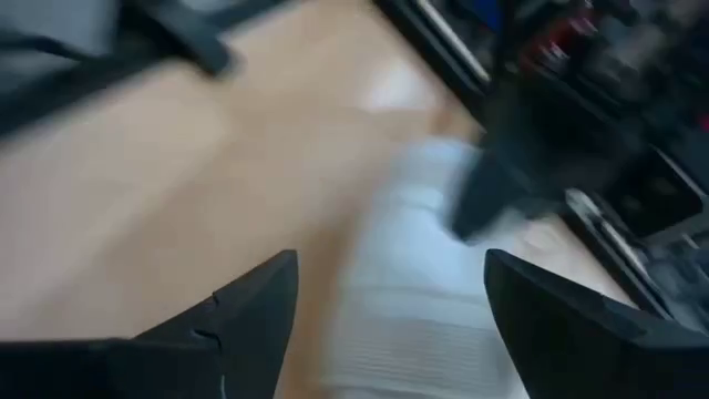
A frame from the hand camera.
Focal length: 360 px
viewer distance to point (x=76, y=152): 13 cm
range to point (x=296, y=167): 20 cm
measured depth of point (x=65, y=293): 11 cm
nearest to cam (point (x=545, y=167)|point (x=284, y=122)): Point (x=545, y=167)
